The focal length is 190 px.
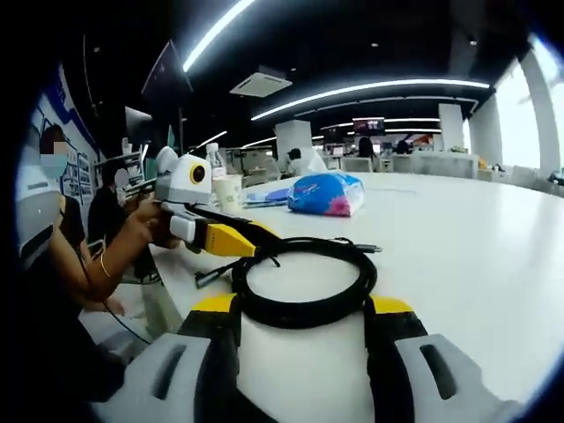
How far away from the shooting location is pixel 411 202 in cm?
37.6

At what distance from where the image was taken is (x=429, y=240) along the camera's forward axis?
0.650 feet

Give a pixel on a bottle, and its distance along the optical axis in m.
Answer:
[216,163], 0.421 m

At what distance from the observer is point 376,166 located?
2466 millimetres

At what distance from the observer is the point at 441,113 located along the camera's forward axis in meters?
3.440

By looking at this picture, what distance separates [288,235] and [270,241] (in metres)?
0.049

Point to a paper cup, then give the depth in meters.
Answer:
(227, 192), 0.398 meters

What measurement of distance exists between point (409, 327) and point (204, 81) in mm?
3992

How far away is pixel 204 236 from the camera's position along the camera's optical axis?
0.530 feet

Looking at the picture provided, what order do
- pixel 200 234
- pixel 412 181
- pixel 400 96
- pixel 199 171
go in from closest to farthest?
pixel 200 234 → pixel 199 171 → pixel 412 181 → pixel 400 96

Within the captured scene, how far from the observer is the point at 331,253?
7.88 inches

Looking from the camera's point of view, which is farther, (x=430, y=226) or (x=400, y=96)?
(x=400, y=96)

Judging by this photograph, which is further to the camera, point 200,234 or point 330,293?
point 200,234

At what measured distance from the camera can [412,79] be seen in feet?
8.803

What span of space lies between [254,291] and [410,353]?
135mm

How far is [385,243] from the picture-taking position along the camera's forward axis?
21.2cm

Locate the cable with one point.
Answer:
(304, 273)

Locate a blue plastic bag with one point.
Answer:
(326, 194)

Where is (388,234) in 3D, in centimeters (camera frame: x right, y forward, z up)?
(12.1, 23.4, -2.8)

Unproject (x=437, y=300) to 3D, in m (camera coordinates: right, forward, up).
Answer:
(0.107, 0.104, -0.067)

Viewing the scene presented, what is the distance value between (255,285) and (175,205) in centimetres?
13.3
